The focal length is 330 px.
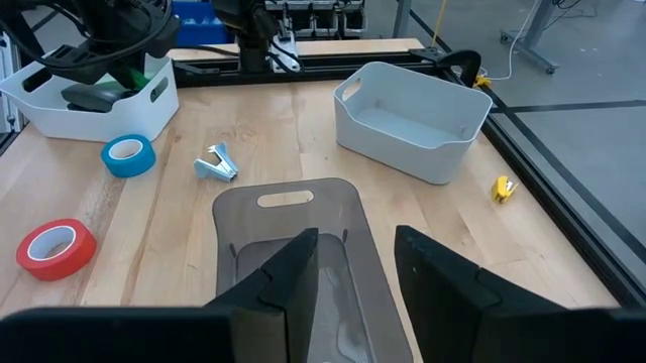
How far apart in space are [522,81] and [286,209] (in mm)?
2713

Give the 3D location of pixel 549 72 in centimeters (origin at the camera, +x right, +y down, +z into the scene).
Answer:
(176.9, -87.9, 253.6)

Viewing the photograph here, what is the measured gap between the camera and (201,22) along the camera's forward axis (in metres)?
2.166

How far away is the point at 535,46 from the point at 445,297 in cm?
340.3

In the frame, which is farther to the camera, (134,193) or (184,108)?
(184,108)

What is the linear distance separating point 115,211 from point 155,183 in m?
0.059

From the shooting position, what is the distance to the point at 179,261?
0.351m

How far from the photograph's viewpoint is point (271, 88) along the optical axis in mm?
612

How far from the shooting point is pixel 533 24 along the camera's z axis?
258.1 centimetres

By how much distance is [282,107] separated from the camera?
1.860 feet

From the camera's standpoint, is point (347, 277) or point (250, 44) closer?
point (347, 277)

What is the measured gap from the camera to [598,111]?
217.9cm

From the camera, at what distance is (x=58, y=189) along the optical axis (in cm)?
41.9

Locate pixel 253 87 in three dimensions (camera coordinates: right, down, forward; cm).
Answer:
(-13.3, -18.2, 61.3)

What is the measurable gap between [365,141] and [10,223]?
0.445 metres

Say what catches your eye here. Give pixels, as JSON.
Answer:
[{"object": "grey bin", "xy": [294, 227]}]

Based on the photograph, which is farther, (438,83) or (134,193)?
(438,83)

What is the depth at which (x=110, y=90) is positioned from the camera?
50.4cm
